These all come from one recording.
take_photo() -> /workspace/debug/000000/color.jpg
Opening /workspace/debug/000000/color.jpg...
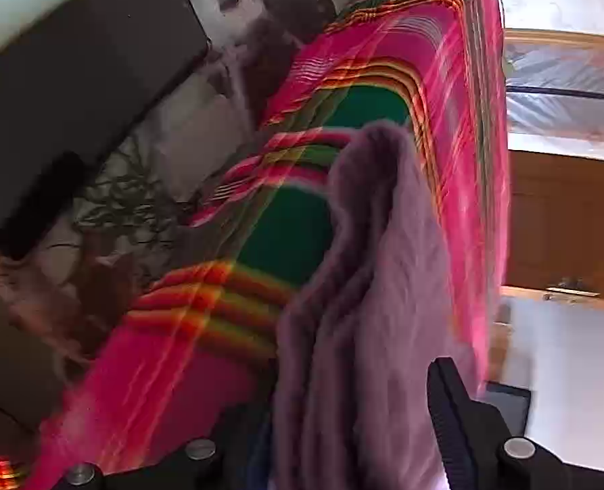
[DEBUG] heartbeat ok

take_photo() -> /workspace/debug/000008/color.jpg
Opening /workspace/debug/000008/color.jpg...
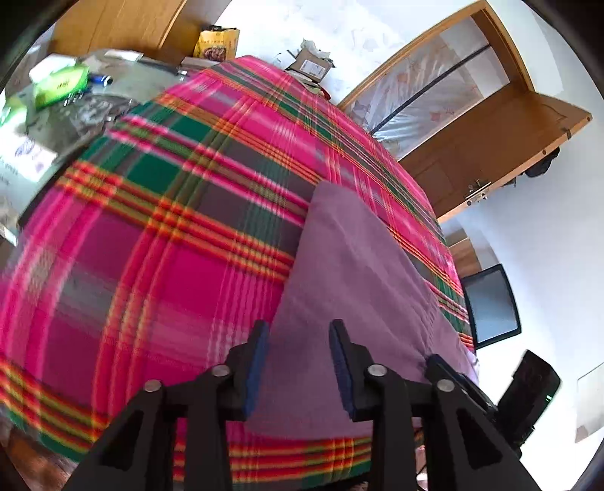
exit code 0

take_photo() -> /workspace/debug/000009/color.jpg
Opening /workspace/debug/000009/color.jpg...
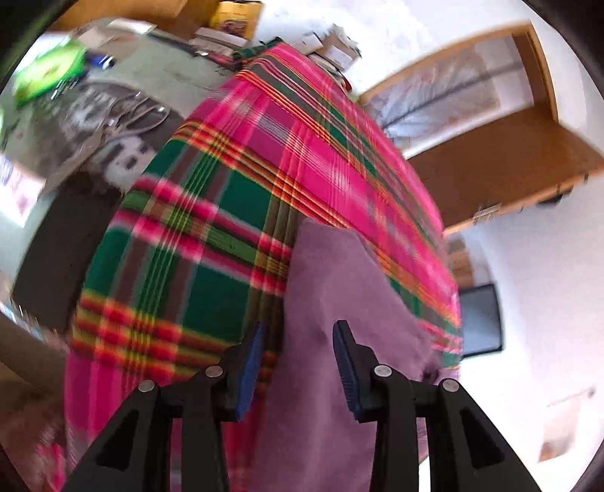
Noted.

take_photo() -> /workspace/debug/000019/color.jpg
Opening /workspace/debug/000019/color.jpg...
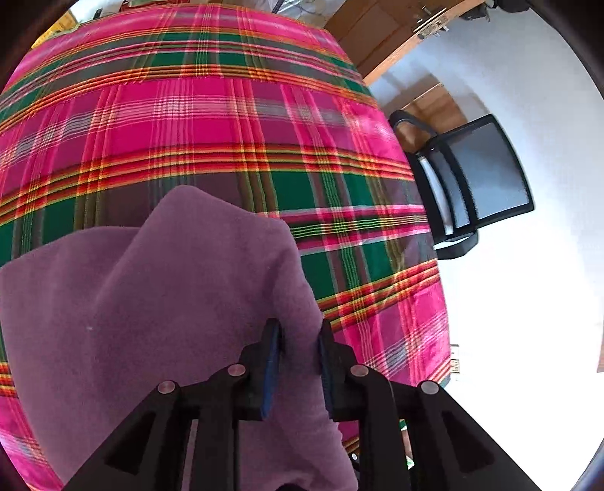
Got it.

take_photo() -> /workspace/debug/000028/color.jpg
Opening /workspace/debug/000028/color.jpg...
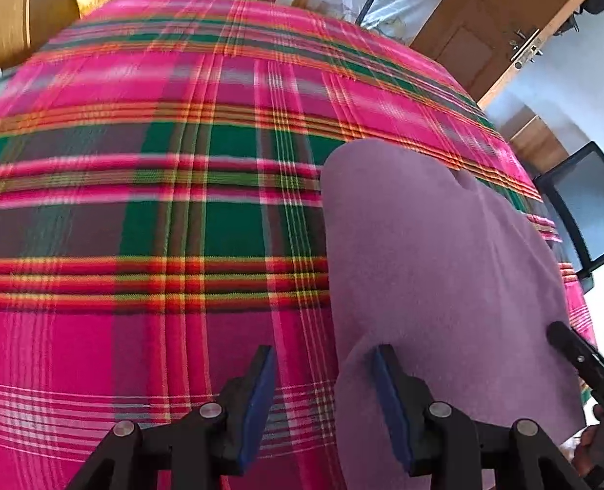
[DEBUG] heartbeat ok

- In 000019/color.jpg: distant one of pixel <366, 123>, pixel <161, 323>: pixel <366, 123>
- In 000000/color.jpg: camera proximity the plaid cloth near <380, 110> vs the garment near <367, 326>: garment
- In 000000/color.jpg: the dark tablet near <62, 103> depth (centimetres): 15.4
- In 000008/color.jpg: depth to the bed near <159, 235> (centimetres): 12.0
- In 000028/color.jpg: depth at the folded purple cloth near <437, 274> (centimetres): 13.4
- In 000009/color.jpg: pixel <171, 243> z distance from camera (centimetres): 11.1
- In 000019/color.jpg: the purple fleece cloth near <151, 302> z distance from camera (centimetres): 11.9
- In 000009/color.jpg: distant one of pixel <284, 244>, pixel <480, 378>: pixel <480, 378>
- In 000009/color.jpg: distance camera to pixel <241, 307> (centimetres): 13.1
